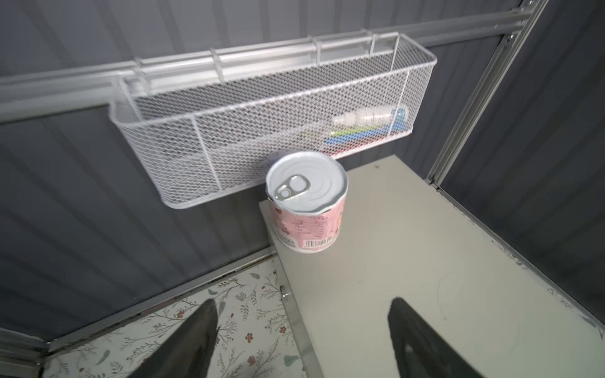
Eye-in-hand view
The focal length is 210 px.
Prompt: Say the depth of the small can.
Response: 194mm

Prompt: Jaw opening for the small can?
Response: 63mm

